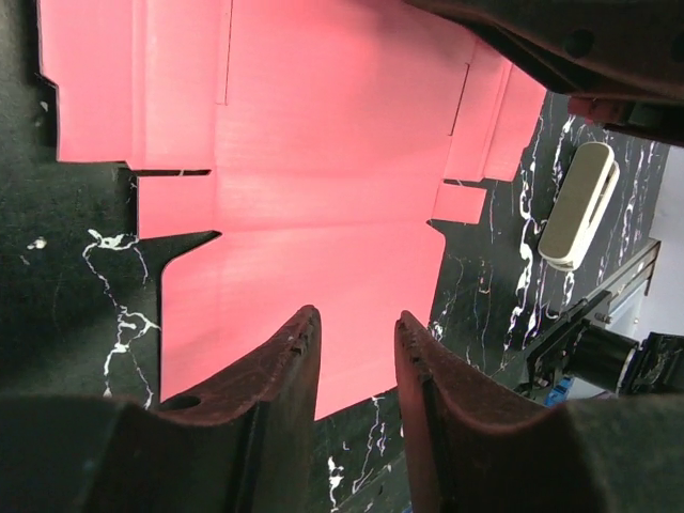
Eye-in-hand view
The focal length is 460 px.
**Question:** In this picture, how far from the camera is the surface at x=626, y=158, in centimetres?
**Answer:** 47.9

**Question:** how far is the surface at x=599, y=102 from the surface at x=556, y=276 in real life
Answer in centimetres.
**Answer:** 29.1

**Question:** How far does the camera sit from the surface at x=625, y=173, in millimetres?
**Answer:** 493

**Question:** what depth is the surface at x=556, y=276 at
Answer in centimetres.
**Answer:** 43.0

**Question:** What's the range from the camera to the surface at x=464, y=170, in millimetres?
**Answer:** 250

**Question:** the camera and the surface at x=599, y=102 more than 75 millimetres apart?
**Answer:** Yes.

